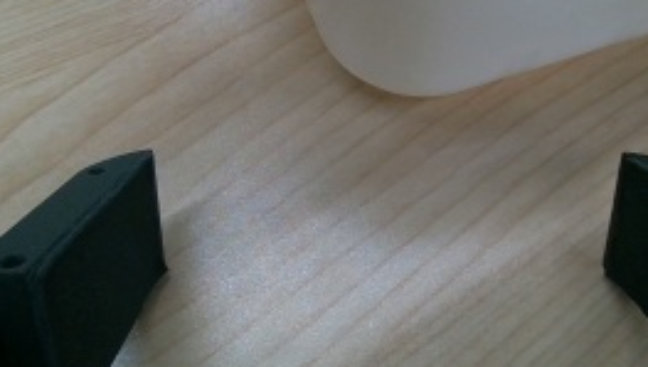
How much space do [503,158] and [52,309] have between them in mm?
87

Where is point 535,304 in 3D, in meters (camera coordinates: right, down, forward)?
(0.039, 0.022, 0.100)

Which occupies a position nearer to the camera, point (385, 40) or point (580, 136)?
point (385, 40)

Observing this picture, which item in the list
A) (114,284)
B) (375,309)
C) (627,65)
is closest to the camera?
(114,284)

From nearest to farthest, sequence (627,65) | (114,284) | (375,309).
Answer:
(114,284), (375,309), (627,65)

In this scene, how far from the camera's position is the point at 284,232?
0.351ft

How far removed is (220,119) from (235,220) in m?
0.024

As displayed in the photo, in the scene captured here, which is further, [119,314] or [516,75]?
[516,75]

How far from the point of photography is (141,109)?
0.119 meters

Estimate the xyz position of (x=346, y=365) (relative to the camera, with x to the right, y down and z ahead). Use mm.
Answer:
(4, 32, 97)

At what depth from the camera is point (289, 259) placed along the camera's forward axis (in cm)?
10.5

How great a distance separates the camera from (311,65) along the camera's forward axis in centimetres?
12.3

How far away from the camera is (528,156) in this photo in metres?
0.112

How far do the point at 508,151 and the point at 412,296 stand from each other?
3.8cm

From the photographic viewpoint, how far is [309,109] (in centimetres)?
11.8

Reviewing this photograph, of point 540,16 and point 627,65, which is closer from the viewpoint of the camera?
point 540,16

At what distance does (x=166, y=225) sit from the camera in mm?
108

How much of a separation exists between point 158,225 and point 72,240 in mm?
22

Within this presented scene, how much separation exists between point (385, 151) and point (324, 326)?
3.8cm

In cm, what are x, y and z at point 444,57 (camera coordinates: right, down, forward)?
(2.2, -2.3, 9.4)

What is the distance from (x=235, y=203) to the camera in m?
0.110

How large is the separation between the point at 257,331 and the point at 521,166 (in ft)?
0.205

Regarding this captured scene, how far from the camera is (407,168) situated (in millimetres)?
112
